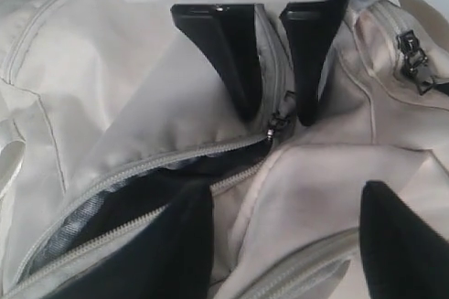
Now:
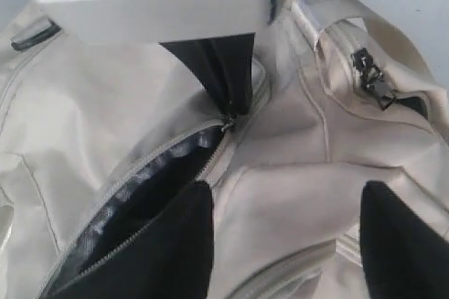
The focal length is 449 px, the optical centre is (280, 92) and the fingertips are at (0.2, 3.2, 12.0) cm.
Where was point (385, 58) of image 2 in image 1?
[430, 43]
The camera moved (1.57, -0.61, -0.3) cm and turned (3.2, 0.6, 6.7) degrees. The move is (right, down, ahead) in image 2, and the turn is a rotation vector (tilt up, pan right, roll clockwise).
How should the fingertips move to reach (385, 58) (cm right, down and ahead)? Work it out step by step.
In image 1: (430, 43)
Lens distortion: small
Without the rotation = (430, 43) rotated by (-3.2, -0.6, -6.7) degrees = (419, 52)
Disparity in x = 419 - 385 = 34 px
Pixels from centre = 419 - 280 = 139 px
Depth = (focal length * move right - pixels from centre * move ahead) / disparity = (449 * 1.57 - 139 * (-0.3)) / 34 = (704.93 - (-41.7)) / 34 = 746.63 / 34 = 22.0 cm
Right of the camera = (x - centre x) * depth / focal length = (385 - 280) * 22.0 / 449 = 5.1 cm
Down from the camera = (y - centre y) * depth / focal length = (58 - 92) * 22.0 / 449 = -1.7 cm
From the fingertips = (right, down, depth) - fingertips = (5.1, -1.7, 22.0) - (0.2, 3.2, 12.0) = (4.9, -4.9, 10.0) cm
Would the fingertips close on that exact spot? no
